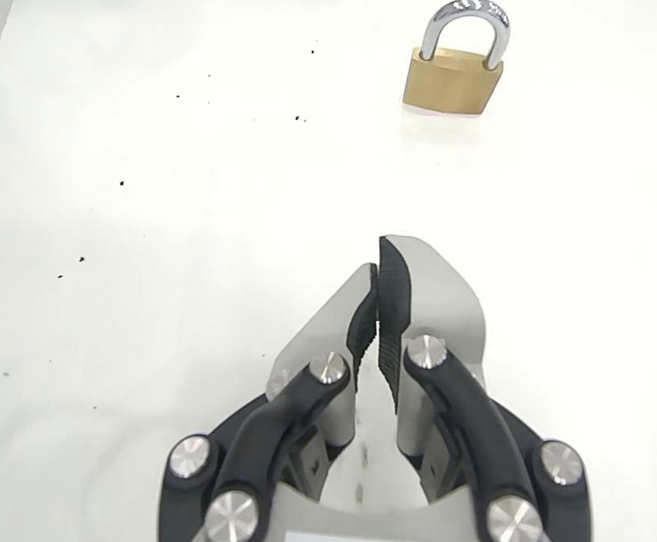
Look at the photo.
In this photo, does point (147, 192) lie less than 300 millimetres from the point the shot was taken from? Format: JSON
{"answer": true}
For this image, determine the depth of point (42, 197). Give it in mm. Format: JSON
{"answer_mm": 201}
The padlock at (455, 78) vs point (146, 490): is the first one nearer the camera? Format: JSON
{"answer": false}
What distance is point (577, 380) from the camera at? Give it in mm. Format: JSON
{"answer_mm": 160}
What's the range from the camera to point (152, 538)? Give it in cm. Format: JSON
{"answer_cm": 15.4}
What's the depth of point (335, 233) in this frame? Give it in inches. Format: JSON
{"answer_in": 7.2}
